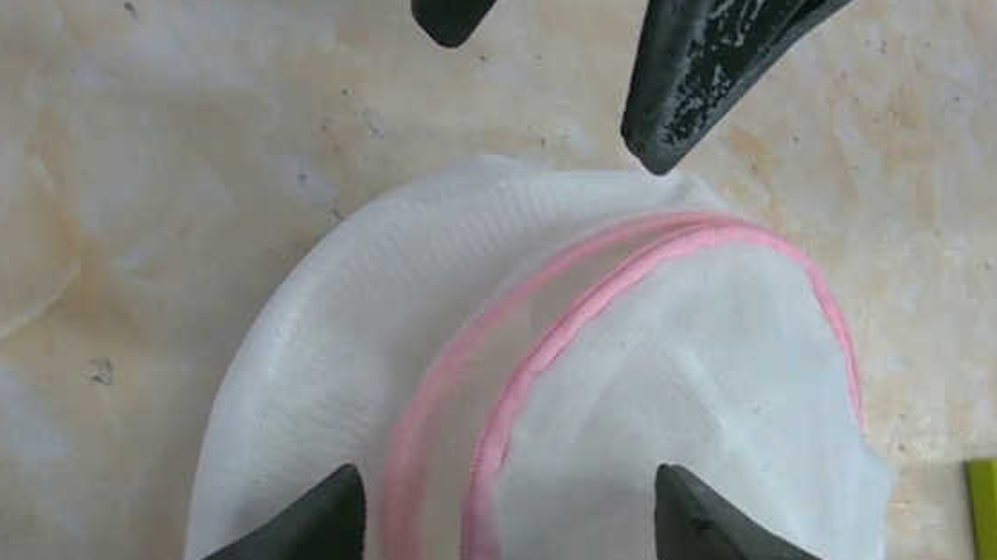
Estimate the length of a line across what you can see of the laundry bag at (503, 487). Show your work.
Actual size ~ 15.5 cm
Edges: (195, 487), (888, 487)
Size in pixels = 888 - 195 = 693 px
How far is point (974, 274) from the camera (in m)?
0.296
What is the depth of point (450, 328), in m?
0.169
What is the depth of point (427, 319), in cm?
16.8
